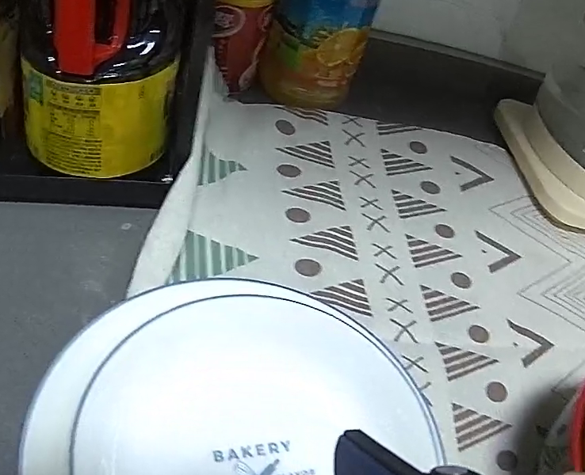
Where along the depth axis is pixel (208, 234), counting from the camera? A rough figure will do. 396 mm
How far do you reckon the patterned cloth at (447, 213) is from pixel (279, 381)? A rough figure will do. 241 mm
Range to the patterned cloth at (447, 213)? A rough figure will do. 481 mm
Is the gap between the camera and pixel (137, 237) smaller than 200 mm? nope
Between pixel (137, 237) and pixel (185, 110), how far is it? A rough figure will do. 94 mm
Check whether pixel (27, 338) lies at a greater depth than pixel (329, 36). nope
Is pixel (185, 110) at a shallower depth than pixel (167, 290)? nope
